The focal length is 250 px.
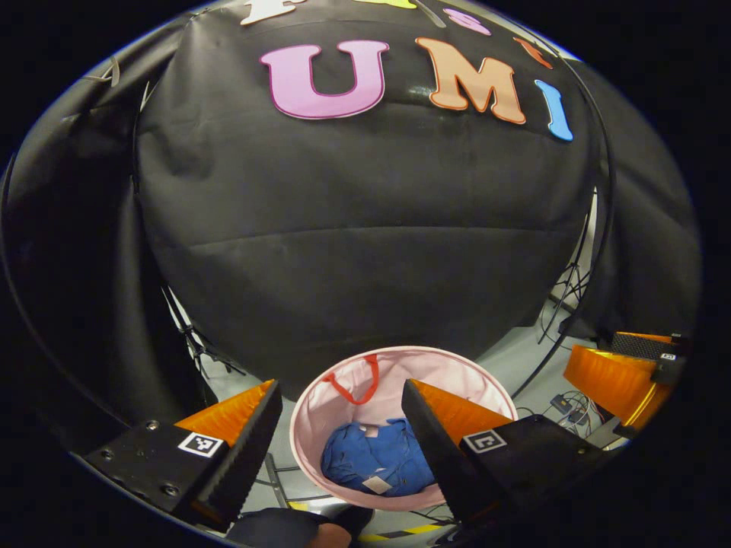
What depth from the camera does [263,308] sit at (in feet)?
1.853

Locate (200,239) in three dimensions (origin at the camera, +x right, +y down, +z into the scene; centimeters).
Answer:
(-36.5, -9.1, 44.8)

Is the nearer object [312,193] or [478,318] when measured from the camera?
[312,193]

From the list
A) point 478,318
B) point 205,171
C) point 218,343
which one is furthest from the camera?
point 478,318

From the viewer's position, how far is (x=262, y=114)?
38.5 cm

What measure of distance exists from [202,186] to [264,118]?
8.62 inches

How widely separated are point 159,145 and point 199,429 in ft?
2.063

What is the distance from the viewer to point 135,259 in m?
0.357

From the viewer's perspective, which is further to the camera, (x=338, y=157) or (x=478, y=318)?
(x=478, y=318)

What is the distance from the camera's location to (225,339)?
59.7 cm

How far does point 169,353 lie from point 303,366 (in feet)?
1.347

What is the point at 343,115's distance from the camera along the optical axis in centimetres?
41.6

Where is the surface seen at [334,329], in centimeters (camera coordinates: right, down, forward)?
(-8.2, 17.0, 63.9)

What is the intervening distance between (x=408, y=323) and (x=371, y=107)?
2.100ft

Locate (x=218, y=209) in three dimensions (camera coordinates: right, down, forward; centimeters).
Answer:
(-31.5, -16.3, 44.3)

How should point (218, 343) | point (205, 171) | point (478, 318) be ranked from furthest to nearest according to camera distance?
point (478, 318) → point (218, 343) → point (205, 171)

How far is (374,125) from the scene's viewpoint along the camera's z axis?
1.428 ft

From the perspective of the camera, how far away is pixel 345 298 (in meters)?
0.601

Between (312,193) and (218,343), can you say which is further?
(218,343)

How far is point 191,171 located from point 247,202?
167mm

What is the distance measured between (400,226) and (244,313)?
45.8 centimetres

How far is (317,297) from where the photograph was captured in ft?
1.912

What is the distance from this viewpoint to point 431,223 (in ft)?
1.808
